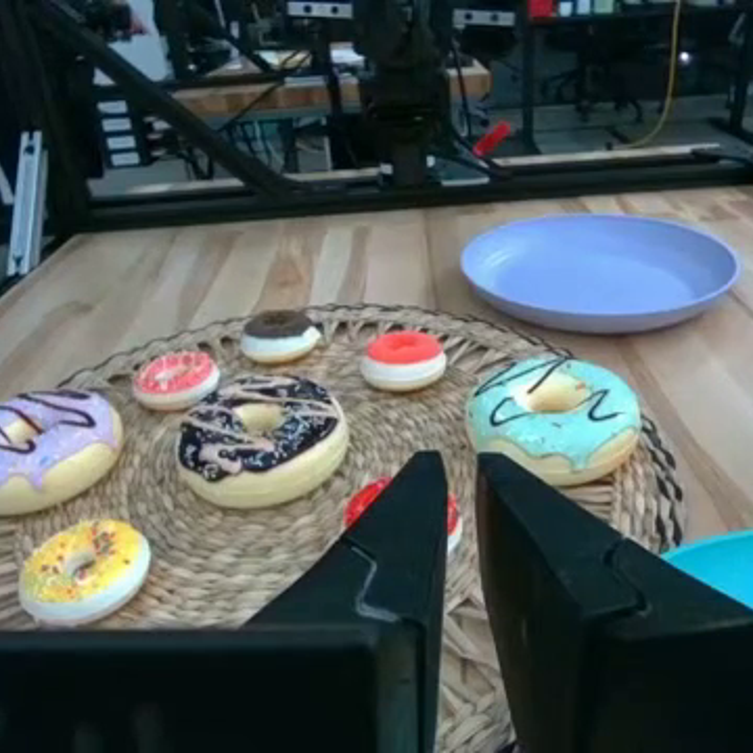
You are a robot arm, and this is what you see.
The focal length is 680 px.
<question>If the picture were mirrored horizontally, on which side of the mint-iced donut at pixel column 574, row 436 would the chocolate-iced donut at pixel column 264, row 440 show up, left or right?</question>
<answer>right</answer>
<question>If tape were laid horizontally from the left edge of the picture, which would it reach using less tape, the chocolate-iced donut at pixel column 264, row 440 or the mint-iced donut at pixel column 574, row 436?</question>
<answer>the chocolate-iced donut</answer>
